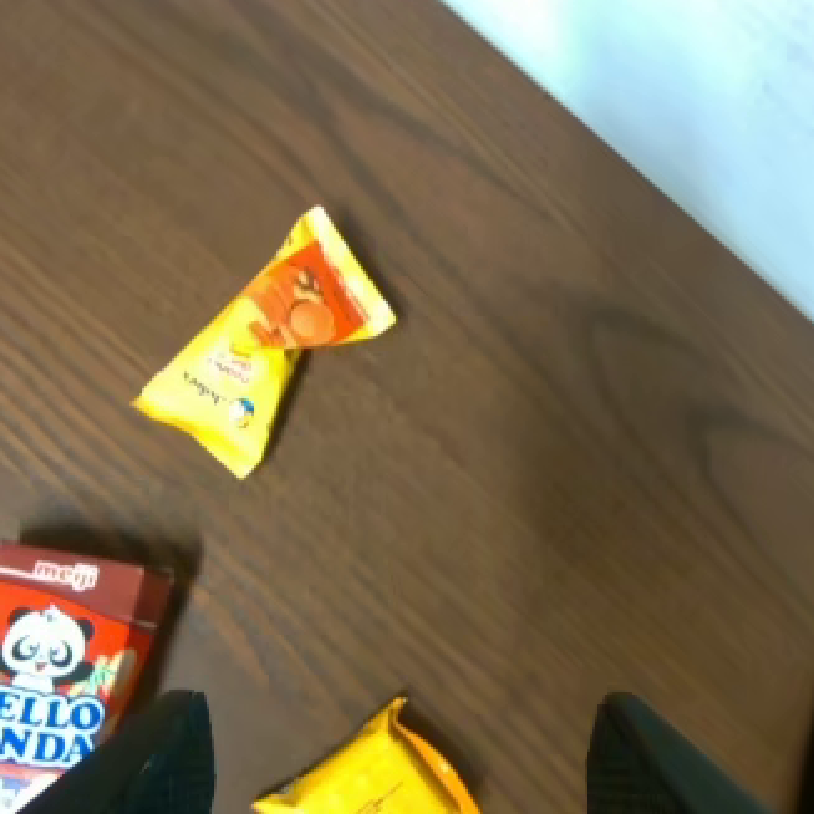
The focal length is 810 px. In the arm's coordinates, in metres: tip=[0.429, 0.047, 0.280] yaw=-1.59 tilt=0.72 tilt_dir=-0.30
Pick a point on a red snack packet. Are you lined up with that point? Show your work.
Red snack packet: pixel (70, 608)
Going straight down, the gripper lands at: (241, 661)
Offset right in the picture: about -0.069 m
Offset up in the picture: about 0.021 m
Picture right, in the arm's axes = (cos(yaw), sin(yaw)) = (cos(-1.59), sin(-1.59)) = (-0.019, -1.000)
Picture up, in the arm's axes = (-sin(yaw), cos(yaw)) = (1.000, -0.019)
Move = offset right * picture right + offset up * picture up = -0.069 * (-0.019, -1.000) + 0.021 * (1.000, -0.019) = (0.022, 0.069) m
Target = tip + move = (0.429, 0.047) + (0.022, 0.069) = (0.451, 0.116) m
Length of the move = sqrt(0.022^2 + 0.069^2) = 0.072 m
Lined up (within 0.02 m)? 0.072 >= 0.02, so no
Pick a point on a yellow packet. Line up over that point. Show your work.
Yellow packet: pixel (307, 307)
Going straight down, the gripper lands at: (241, 661)
Offset right in the picture: about 0.020 m
Offset up in the picture: about 0.159 m
Picture right, in the arm's axes = (cos(yaw), sin(yaw)) = (cos(-1.59), sin(-1.59)) = (-0.019, -1.000)
Picture up, in the arm's axes = (-sin(yaw), cos(yaw)) = (1.000, -0.019)
Move = offset right * picture right + offset up * picture up = 0.020 * (-0.019, -1.000) + 0.159 * (1.000, -0.019) = (0.159, -0.023) m
Target = tip + move = (0.429, 0.047) + (0.159, -0.023) = (0.588, 0.024) m
Length of the move = sqrt(0.159^2 + (-0.023)^2) = 0.161 m
Lined up to begin with (within 0.02 m)? 0.161 >= 0.02, so no
